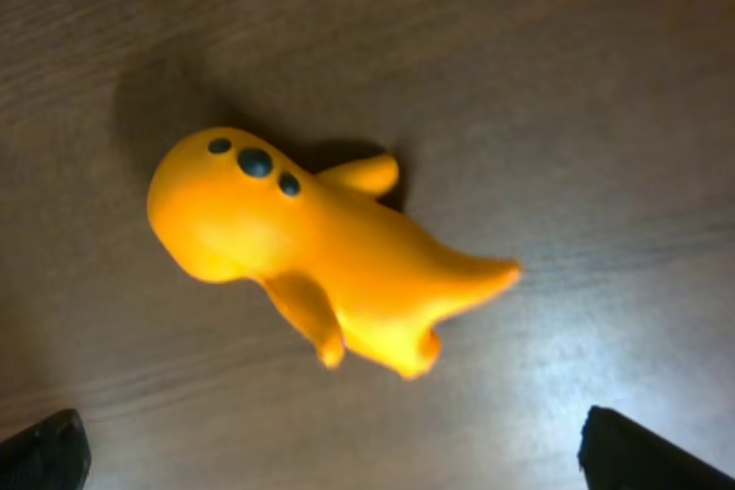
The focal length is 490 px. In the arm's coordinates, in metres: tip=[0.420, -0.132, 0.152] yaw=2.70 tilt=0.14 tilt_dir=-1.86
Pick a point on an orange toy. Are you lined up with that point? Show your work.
Orange toy: pixel (265, 223)
Spot straight below the gripper: (329, 283)
Gap right in the picture ≈ -0.024 m
Gap up in the picture ≈ 0.023 m
Picture right, in the arm's axes = (cos(yaw), sin(yaw)) = (cos(2.70), sin(2.70)) = (-0.904, 0.427)
Picture up, in the arm's axes = (-sin(yaw), cos(yaw)) = (-0.427, -0.904)
Move = gap right · picture right + gap up · picture up = -0.024 · (-0.904, 0.427) + 0.023 · (-0.427, -0.904) = (0.012, -0.031) m
Goal = tip + move = (0.420, -0.132) + (0.012, -0.031) = (0.432, -0.163) m
Distance to move = √(0.012² + (-0.031)²) = 0.033 m
Lined up (within 0.02 m)? 0.033 ≥ 0.02, so no
